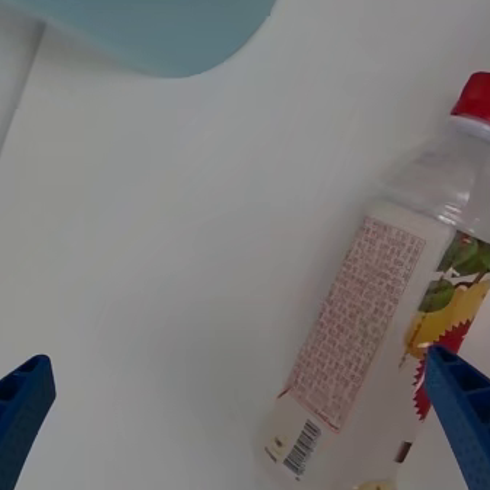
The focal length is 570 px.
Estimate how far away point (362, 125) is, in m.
0.316
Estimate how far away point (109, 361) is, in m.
0.404
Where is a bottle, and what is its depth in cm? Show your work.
Position in the image: (394, 319)
Opposite edges: (339, 269), (467, 331)
Span in the image = sqrt((467 - 339)**2 + (331 - 269)**2) = 142 px
Actual span ~ 5.8 cm
Depth = focal length * actual span / span in the image = 570 * 5.8 / 142 = 23.3 cm
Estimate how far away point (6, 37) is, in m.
0.490
